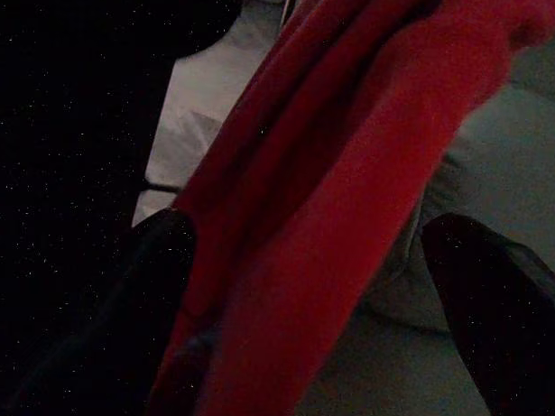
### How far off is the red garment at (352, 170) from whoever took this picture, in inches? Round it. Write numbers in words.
Three inches

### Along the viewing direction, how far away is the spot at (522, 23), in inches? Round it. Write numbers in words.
Four inches

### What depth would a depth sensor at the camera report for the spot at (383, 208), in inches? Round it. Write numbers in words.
Three inches

